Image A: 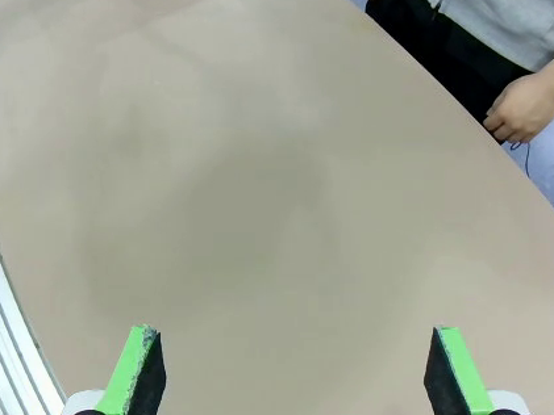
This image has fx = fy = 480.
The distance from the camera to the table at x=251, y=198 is 52.5 cm.
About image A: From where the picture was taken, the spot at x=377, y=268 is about 49.6 cm away.
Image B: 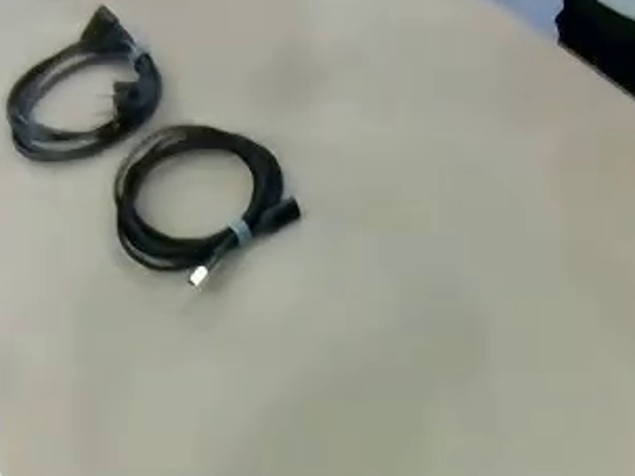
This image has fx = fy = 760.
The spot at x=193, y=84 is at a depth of 68.4 cm.
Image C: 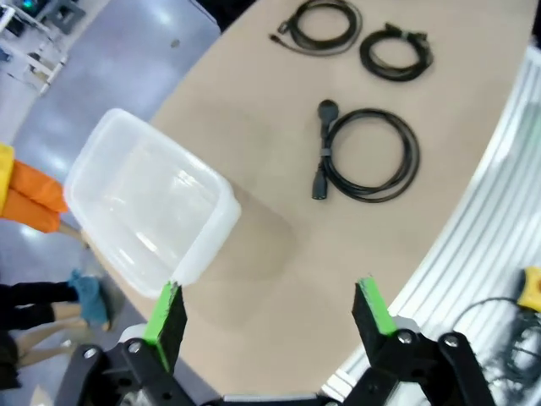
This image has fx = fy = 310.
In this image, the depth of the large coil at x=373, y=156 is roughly 47.8 cm.
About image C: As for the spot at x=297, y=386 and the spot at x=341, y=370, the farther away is the spot at x=341, y=370.
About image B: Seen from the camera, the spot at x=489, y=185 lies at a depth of 58.6 cm.
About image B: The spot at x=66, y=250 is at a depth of 58.4 cm.
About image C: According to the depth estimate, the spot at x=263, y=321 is 47.3 cm from the camera.
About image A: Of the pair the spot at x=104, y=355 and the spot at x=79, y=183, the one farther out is the spot at x=79, y=183.
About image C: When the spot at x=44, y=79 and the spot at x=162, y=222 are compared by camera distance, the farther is the spot at x=44, y=79.
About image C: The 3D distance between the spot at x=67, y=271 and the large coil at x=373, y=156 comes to 209.6 cm.
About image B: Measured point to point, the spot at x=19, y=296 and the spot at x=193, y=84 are 24.9 cm apart.
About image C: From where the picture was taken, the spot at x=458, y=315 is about 51.0 cm away.
